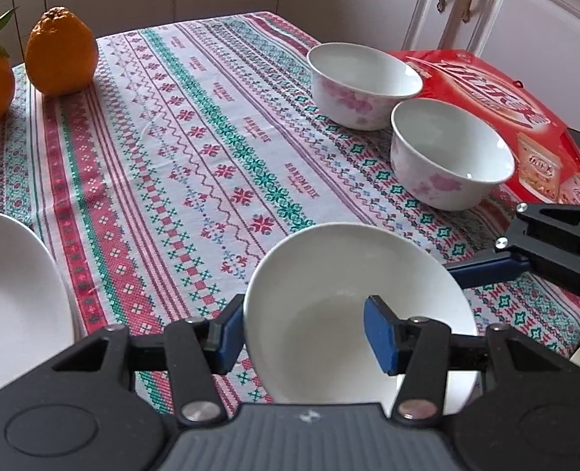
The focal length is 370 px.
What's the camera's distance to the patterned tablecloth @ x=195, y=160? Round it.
28 centimeters
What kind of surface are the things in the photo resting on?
A table with a patterned cloth
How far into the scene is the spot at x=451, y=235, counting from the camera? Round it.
26 centimeters
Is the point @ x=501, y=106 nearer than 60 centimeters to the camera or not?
Yes
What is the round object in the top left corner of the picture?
It is an orange fruit, which looks like an orange or a mandarin.
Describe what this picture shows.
A black gripper is at a white cup on a table with a striped floral cloth, with two more cups, part of a white dish and some orange fruit around it.
